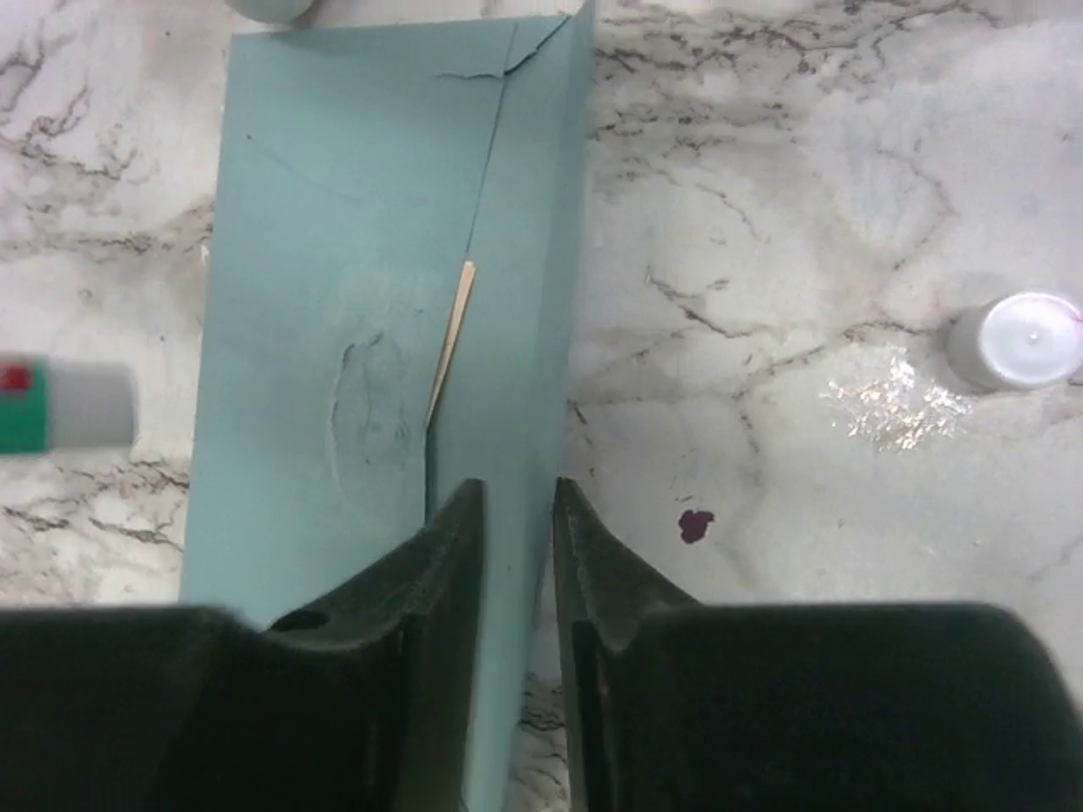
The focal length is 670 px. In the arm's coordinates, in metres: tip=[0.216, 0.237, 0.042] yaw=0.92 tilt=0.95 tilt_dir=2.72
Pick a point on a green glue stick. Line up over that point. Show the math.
Green glue stick: pixel (58, 405)
Spot straight below the gripper: (558, 488)
Gap right in the picture ≈ -0.071 m
Gap up in the picture ≈ 0.020 m
Picture right, in the arm's axes = (cos(yaw), sin(yaw)) = (cos(0.92), sin(0.92)) = (0.606, 0.796)
Picture up, in the arm's axes = (-sin(yaw), cos(yaw)) = (-0.796, 0.606)
Move = gap right · picture right + gap up · picture up = -0.071 · (0.606, 0.796) + 0.020 · (-0.796, 0.606) = (-0.059, -0.044) m
Target = tip + move = (0.216, 0.237) + (-0.059, -0.044) = (0.157, 0.193) m
Length of the move = √((-0.059)² + (-0.044)²) = 0.074 m
Lined up before the move (within 0.02 m)? 0.074 ≥ 0.02, so no
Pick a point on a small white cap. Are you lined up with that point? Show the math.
Small white cap: pixel (1021, 342)
Spot straight below the gripper: (558, 488)
Gap right in the picture ≈ 0.101 m
Gap up in the picture ≈ 0.031 m
Picture right, in the arm's axes = (cos(yaw), sin(yaw)) = (cos(0.92), sin(0.92)) = (0.606, 0.796)
Picture up, in the arm's axes = (-sin(yaw), cos(yaw)) = (-0.796, 0.606)
Move = gap right · picture right + gap up · picture up = 0.101 · (0.606, 0.796) + 0.031 · (-0.796, 0.606) = (0.037, 0.099) m
Target = tip + move = (0.216, 0.237) + (0.037, 0.099) = (0.253, 0.336) m
Length of the move = √(0.037² + 0.099²) = 0.106 m
Lined up (within 0.02 m)? 0.106 ≥ 0.02, so no
